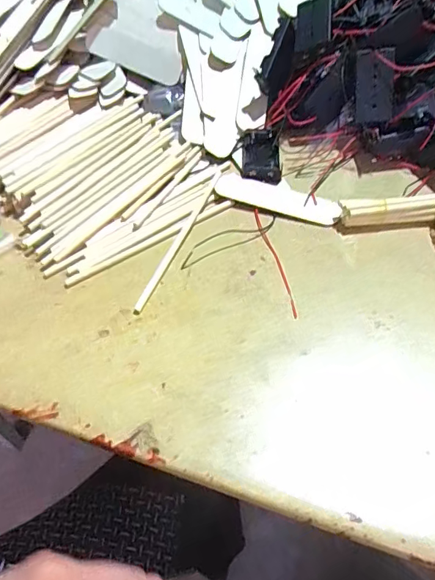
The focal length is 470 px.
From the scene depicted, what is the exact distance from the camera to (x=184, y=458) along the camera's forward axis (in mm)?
260

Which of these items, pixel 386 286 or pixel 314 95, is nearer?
pixel 386 286

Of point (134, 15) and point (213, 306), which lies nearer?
point (213, 306)

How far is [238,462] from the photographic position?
0.26m

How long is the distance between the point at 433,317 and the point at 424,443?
0.09 m

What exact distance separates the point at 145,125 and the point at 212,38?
0.359 ft

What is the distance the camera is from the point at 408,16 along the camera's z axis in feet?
1.25

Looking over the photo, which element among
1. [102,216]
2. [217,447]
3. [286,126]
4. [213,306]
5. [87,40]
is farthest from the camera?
[87,40]

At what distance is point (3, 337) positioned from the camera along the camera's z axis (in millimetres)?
317

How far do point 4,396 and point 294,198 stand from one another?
0.851 feet

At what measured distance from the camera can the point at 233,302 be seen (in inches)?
12.90

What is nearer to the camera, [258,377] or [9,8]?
[258,377]

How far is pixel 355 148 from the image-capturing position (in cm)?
41.5

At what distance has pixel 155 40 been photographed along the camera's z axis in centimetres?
45.9

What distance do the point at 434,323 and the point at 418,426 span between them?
75mm

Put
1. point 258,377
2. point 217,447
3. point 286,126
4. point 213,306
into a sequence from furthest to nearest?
point 286,126, point 213,306, point 258,377, point 217,447

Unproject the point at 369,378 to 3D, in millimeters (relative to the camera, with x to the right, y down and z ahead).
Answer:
(93, 54, 285)

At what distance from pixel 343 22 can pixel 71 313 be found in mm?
345

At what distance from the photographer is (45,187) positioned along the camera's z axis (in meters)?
0.39

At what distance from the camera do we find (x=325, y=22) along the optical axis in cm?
40.4

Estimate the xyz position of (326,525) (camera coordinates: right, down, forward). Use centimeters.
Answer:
(5.5, 12.0, 23.7)

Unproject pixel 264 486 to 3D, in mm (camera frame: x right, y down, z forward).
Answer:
(25, 105, 248)

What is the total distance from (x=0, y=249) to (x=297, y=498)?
0.931 ft
